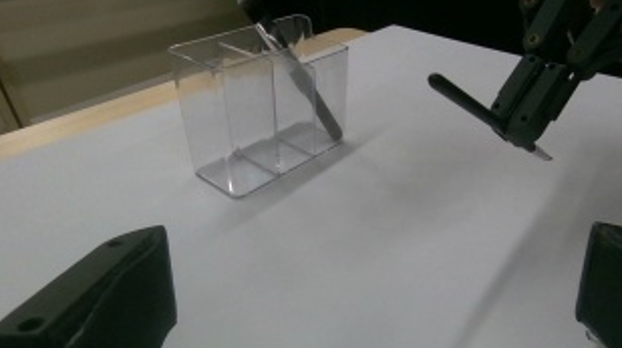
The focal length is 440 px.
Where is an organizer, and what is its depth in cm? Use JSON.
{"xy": [262, 97], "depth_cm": 30.0}
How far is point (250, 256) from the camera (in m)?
0.28
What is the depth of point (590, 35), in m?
0.20
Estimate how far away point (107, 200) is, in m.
0.33
